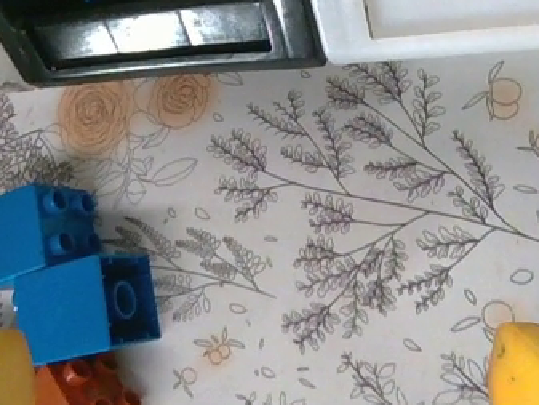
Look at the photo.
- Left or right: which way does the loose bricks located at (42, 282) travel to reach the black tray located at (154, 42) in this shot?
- right
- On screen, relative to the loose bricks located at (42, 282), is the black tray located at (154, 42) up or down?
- up
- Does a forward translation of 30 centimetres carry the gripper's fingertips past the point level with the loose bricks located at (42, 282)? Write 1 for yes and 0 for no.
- 1
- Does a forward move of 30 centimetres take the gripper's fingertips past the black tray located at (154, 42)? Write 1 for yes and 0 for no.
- 1
